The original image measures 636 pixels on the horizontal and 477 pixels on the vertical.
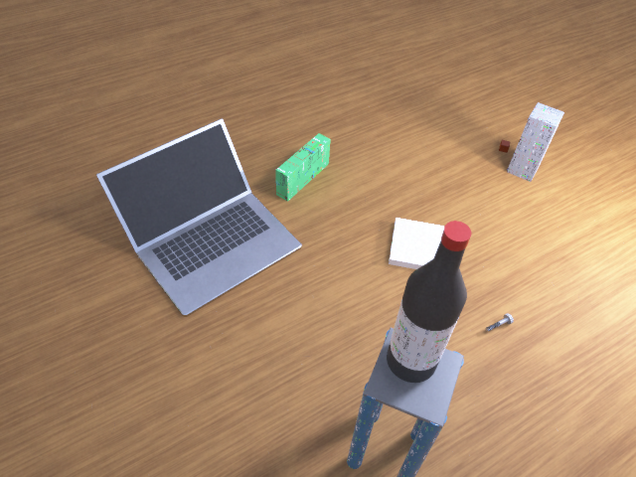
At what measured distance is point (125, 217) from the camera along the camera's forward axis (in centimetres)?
131.7

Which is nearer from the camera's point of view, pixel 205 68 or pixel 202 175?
pixel 202 175

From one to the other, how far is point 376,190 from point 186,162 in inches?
19.63

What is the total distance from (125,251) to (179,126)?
46.5 cm

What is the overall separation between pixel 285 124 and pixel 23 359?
0.925m

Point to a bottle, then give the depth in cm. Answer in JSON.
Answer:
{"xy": [429, 309], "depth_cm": 68.9}

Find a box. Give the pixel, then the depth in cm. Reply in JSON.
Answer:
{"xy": [413, 242], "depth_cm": 138.5}

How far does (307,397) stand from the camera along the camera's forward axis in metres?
1.148

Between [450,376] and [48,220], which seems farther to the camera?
[48,220]

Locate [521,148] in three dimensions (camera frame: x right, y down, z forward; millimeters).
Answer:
(539, -238, 1511)

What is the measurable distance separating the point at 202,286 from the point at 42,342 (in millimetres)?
349

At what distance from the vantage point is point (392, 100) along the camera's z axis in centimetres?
177.0

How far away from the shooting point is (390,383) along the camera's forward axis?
833 millimetres

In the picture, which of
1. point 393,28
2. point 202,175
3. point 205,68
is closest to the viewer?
point 202,175

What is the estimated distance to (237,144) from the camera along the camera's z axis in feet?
5.297

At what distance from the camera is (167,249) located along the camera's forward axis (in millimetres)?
1352

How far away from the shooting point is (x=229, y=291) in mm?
1297

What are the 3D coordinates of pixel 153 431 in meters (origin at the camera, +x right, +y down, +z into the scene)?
(-0.315, 0.370, 1.091)

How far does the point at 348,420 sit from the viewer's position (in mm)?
1120
